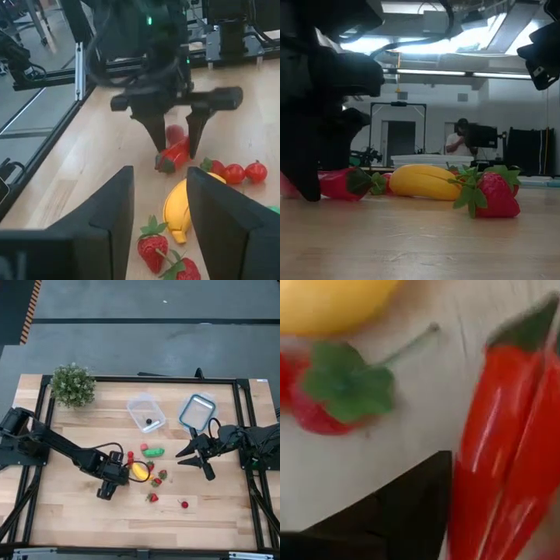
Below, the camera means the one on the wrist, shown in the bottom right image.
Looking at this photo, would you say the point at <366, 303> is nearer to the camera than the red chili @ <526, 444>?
Nope
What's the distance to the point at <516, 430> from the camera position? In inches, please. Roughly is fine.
It's about 3 in away.
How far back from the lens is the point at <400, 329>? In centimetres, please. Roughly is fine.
Close to 12 cm.
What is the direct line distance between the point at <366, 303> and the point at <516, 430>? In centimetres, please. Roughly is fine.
I get 6 cm.
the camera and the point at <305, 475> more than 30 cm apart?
Nope
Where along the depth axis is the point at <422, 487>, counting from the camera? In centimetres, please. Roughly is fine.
Depth: 8 cm.
